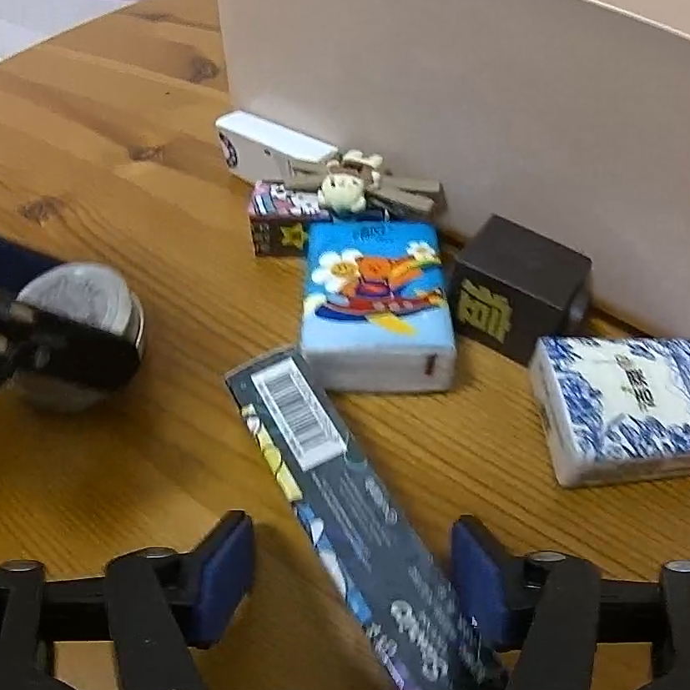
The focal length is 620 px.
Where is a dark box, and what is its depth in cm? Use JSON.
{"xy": [517, 285], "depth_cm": 19.3}
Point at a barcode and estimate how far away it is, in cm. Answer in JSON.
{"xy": [309, 432], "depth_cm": 16.3}
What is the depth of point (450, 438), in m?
0.193
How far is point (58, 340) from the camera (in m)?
0.145
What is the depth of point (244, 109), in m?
0.265
